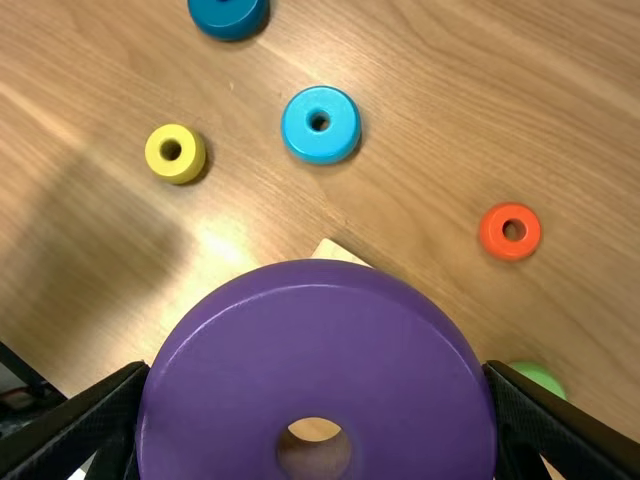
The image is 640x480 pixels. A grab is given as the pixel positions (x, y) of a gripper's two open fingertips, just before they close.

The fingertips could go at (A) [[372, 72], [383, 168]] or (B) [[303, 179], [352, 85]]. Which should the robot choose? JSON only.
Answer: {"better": "B", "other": "misses"}

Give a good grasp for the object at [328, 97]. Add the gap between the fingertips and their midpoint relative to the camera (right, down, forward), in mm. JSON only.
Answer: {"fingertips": [[272, 139], [371, 118]], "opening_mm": 82, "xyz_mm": [6, -91, 315]}

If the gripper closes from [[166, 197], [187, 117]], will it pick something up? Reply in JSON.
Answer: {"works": true}

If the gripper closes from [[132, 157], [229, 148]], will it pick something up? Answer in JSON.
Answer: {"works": true}

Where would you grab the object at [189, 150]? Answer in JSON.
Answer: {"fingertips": [[158, 190], [202, 122]]}

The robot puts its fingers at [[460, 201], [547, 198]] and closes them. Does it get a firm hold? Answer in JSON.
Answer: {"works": false, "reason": "slips"}

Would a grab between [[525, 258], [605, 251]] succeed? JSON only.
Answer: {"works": false, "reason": "finger_hits_object"}

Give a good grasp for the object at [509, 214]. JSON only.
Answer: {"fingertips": [[494, 191], [515, 274]]}

